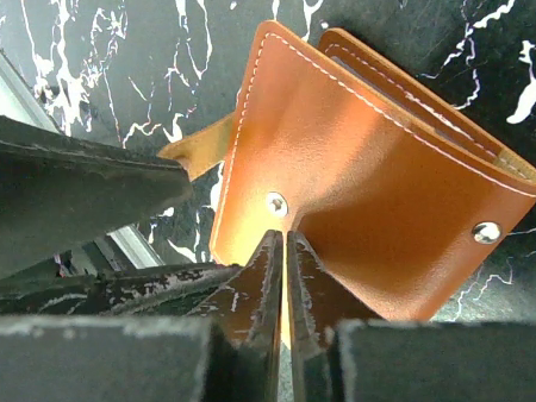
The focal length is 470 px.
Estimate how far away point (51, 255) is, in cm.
12.5
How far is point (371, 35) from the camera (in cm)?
12.6
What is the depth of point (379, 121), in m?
0.112
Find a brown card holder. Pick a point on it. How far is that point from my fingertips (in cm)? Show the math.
Where the fingertips would meet: pixel (286, 244), depth ≈ 14.9 cm
Brown card holder: pixel (347, 155), depth ≈ 12.1 cm
Forward = object depth − fingertip depth = 12.1 − 14.9 = -2.8 cm
Right of the fingertips ≈ 1.6 cm
Down from the fingertips ≈ -2.7 cm
Distance = √(forward² + right² + down²) = √((-2.8)² + 1.6² + (-2.7)²) = 4.2 cm
